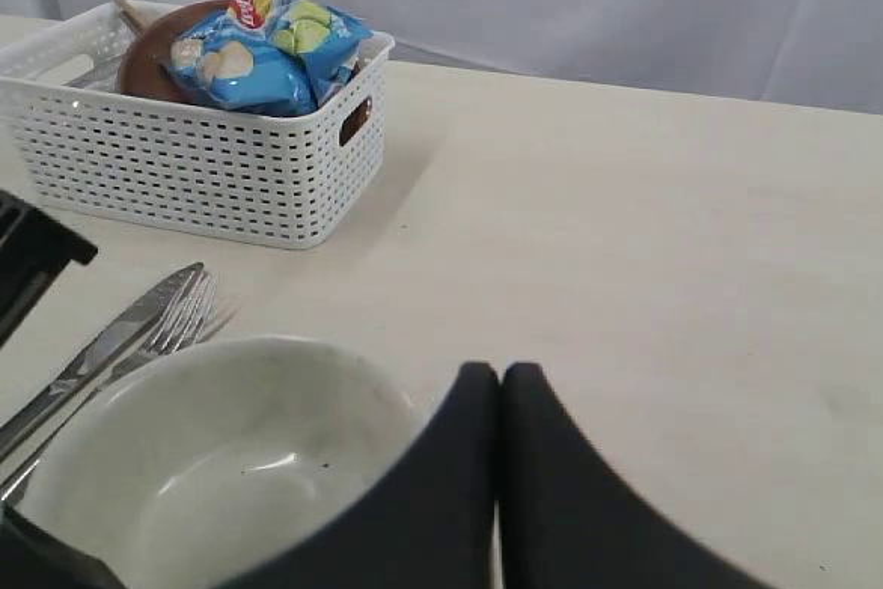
Say whether the arm needs to shift left or right to align with the steel knife at column 106, row 341.
Options: right | left
-> left
Camera-to-steel knife at column 106, row 341 range?
Options: 26.6 centimeters | 38.2 centimeters | 55.0 centimeters
-> 38.2 centimeters
